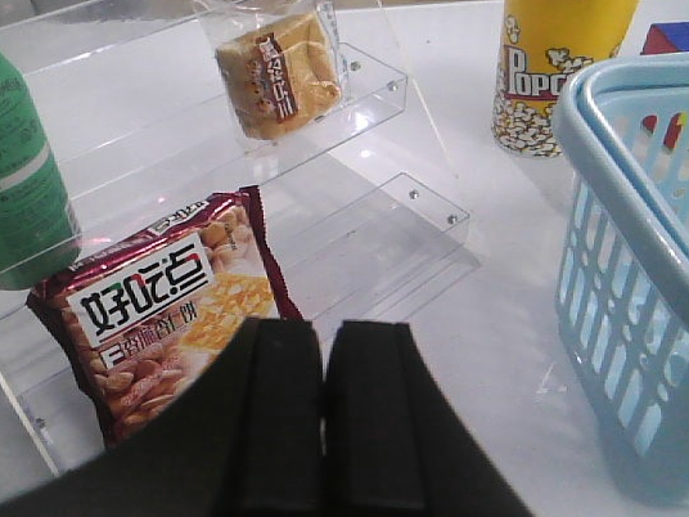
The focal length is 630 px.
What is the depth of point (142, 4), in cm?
40.2
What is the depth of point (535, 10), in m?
0.52
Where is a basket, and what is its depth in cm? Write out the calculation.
Position in the image: (644, 125)
Opposite edges: (645, 57), (645, 497)
Apparent size = 497 - 57 = 440 px
Real size ~ 26.1 cm
Distance from the camera = focal length * real size / apparent size = 630 * 26.1 / 440 = 37.4 cm
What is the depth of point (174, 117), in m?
0.69
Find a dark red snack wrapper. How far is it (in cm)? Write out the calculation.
Position in the image: (142, 314)
Opposite edges: (72, 366), (270, 253)
Apparent size = sqrt((270 - 72)**2 + (366 - 253)**2) = 228 px
Real size ~ 13.5 cm
Distance from the camera = focal length * real size / apparent size = 630 * 13.5 / 228 = 37.3 cm
